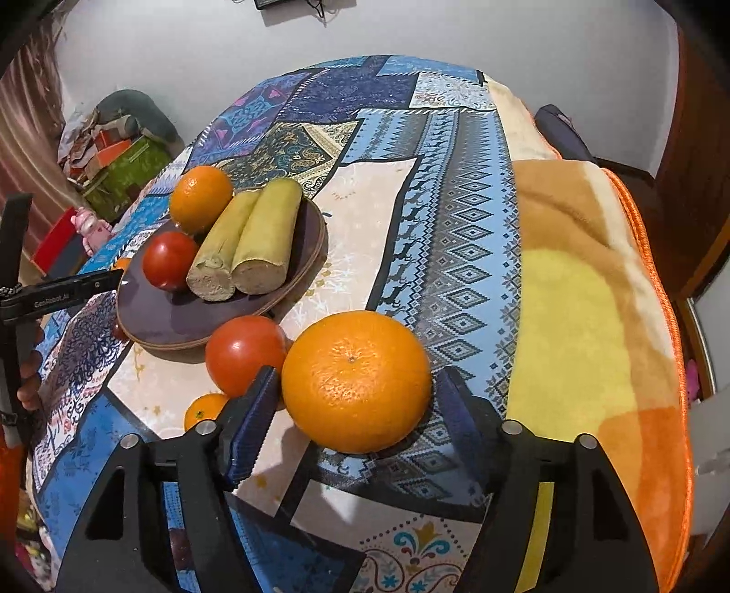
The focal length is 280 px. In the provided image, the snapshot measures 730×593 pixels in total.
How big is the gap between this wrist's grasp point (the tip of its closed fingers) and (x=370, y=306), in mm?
50

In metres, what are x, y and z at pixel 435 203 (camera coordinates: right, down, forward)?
(0.055, -0.069, 0.182)

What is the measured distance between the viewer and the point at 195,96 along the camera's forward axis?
3.305 ft

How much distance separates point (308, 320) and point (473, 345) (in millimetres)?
95

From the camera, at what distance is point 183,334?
0.525 feet

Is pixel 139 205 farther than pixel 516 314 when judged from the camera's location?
Yes

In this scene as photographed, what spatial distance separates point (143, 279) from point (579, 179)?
359mm

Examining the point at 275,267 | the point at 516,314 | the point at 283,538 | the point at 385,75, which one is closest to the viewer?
the point at 283,538

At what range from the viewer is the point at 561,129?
0.876m

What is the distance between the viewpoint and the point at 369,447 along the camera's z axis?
3.98 inches

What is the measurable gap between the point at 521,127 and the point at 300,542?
53.7 cm

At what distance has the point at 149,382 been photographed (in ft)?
0.496

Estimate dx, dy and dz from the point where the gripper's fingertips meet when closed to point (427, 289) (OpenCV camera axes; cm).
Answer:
(3.8, -4.3, 2.4)

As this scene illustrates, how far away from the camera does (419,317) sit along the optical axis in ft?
0.486

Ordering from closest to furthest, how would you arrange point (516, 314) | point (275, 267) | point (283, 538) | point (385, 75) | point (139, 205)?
1. point (283, 538)
2. point (516, 314)
3. point (275, 267)
4. point (385, 75)
5. point (139, 205)

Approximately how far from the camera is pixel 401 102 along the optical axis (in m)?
0.326

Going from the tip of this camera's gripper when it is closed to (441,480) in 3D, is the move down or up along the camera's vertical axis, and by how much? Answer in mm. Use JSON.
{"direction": "down", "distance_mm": 40}

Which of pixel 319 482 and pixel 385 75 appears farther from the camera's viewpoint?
pixel 385 75

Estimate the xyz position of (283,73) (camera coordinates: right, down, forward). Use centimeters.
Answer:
(-34.3, -107.5, 96.7)

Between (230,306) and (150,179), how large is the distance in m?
1.557

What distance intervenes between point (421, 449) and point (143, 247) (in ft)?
0.959

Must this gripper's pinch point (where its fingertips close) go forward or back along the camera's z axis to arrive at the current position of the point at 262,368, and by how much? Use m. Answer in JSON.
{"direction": "back", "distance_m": 0.019}

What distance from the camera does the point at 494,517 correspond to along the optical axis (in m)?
0.043

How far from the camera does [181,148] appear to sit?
1253 mm

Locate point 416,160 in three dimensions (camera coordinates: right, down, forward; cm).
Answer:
(5.6, -13.1, 23.5)

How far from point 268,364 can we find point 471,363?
9.5 cm

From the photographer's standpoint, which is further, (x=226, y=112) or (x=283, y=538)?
(x=226, y=112)
